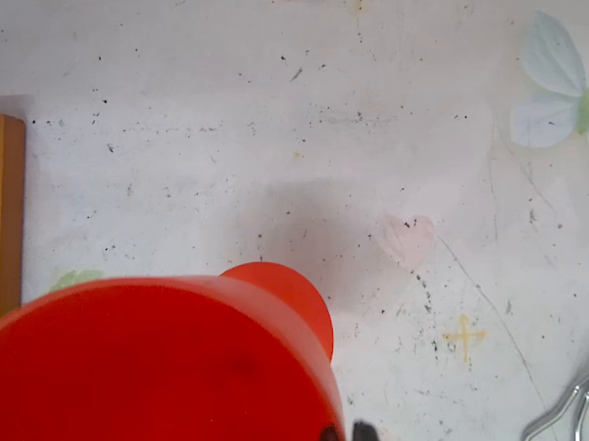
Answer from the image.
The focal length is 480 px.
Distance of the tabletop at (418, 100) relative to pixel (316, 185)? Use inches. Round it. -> 3
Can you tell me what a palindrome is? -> A palindrome is a word or phrase that reads the same forwards and backwards, such as "level".
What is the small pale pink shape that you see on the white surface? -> A faded heart
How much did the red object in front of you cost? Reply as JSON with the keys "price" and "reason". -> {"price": null, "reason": "I can't tell the price from a photo."}
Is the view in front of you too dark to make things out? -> No, it's bright enough
